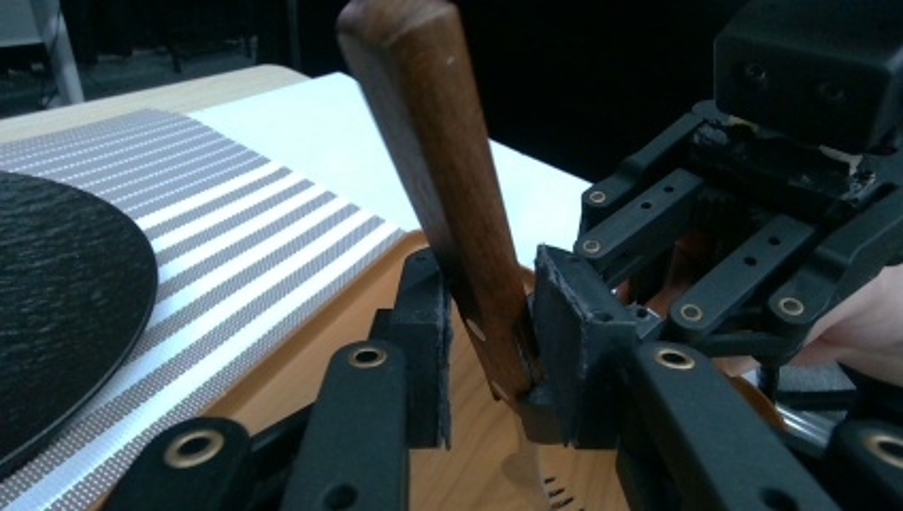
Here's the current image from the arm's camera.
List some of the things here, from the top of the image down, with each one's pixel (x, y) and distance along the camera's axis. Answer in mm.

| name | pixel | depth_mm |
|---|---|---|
| gray striped placemat | [248, 248] | 296 |
| black round plate | [79, 277] | 229 |
| brown wooden tray | [488, 463] | 218 |

